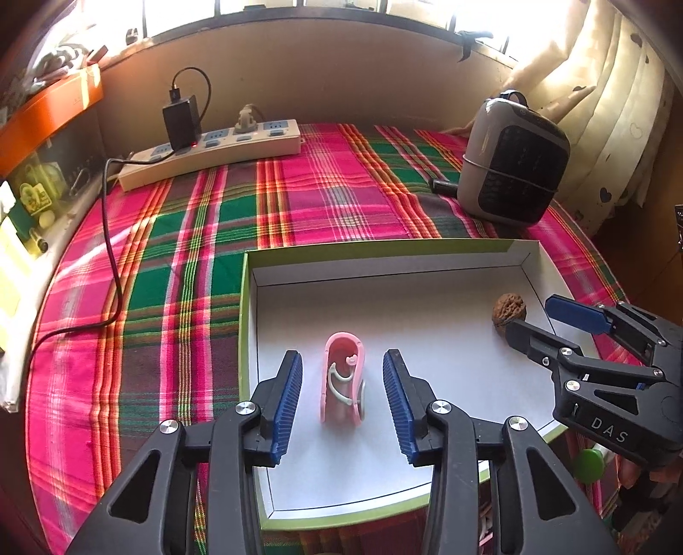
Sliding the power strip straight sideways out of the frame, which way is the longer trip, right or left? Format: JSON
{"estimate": "right"}
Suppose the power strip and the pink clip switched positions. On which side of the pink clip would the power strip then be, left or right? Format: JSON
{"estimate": "right"}
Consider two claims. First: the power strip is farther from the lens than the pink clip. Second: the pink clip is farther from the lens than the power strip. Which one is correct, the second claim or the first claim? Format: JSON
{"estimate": "the first claim"}
